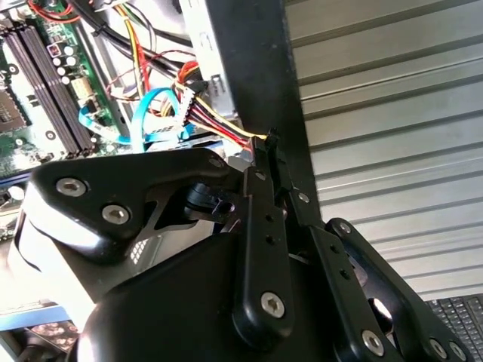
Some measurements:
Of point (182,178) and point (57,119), point (182,178) is higher.
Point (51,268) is 284 millimetres above the work surface.
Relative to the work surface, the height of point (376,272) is 258 millimetres.
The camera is 337 millimetres above the work surface.
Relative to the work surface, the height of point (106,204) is 274 millimetres.
